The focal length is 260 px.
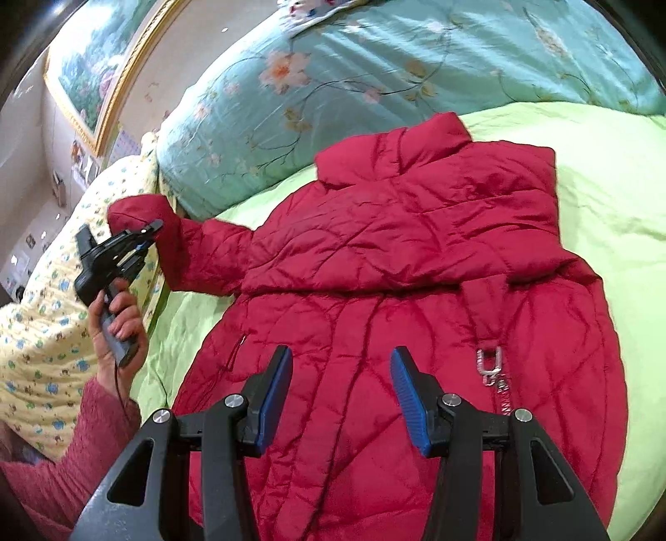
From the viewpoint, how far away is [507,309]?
16.7cm

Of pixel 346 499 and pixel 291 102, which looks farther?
pixel 291 102

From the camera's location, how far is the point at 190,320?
501 mm

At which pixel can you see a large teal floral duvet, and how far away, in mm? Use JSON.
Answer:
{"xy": [375, 75], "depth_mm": 345}

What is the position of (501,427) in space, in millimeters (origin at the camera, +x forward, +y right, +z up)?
(62, 54, -47)

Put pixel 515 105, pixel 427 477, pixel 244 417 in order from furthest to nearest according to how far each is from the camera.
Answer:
pixel 515 105 > pixel 427 477 > pixel 244 417

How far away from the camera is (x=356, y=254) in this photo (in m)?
0.272

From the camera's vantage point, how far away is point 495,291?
169mm

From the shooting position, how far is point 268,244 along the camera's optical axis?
1.225 feet

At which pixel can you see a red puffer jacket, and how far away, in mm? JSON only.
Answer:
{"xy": [400, 266], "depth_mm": 237}

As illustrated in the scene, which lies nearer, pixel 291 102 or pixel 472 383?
pixel 472 383

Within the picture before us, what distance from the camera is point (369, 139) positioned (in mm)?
381

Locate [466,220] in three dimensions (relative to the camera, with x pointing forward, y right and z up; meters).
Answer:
(0.232, 0.133, 0.065)

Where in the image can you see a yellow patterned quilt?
(46,333)

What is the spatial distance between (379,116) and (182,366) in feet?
2.022

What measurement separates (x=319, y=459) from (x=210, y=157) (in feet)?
2.254

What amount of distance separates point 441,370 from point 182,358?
472 mm

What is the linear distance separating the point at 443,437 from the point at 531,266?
172 millimetres

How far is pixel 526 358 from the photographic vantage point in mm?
135

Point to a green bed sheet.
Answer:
[604, 200]

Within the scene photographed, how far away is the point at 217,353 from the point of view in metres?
0.320
